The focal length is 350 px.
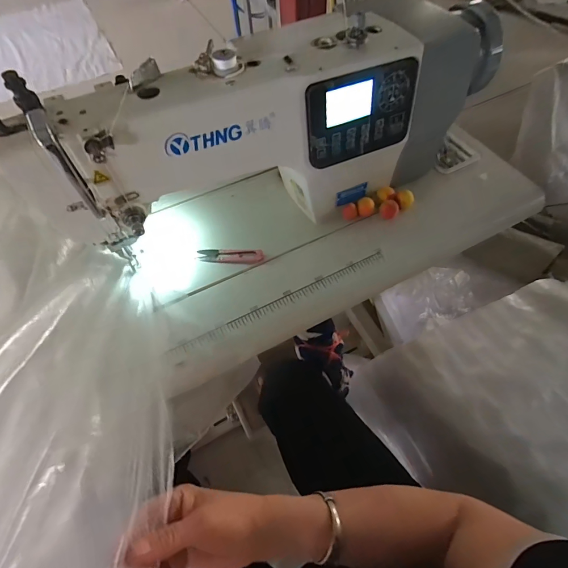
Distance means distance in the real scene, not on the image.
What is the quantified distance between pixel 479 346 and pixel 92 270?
2.427 ft

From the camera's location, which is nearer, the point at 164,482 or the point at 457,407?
the point at 164,482

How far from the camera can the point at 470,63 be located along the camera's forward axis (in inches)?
17.89

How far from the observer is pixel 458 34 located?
0.456m

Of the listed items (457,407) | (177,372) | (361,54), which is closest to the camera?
(361,54)

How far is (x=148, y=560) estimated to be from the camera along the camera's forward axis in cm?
27.2

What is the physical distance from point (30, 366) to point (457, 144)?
715 mm

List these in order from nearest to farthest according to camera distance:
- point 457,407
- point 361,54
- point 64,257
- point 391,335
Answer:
point 361,54 < point 64,257 < point 457,407 < point 391,335

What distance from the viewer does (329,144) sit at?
438mm

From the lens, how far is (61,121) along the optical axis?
35.0cm

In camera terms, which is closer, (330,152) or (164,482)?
(164,482)

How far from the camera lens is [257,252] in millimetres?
520

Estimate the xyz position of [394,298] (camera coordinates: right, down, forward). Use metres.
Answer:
(0.360, 0.049, 1.122)

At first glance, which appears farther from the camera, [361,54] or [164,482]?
[361,54]

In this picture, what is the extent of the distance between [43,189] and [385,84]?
383 millimetres

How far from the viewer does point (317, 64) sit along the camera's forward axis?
384 millimetres

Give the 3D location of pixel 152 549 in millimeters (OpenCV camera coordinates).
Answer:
(-101, 206, 275)

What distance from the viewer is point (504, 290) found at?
0.899 meters

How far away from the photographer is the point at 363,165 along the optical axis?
503 mm

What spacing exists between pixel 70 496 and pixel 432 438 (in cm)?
63.3

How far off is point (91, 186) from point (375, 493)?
0.425 m

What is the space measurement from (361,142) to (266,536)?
452 mm

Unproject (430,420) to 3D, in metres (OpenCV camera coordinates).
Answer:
(0.300, 0.279, 0.696)
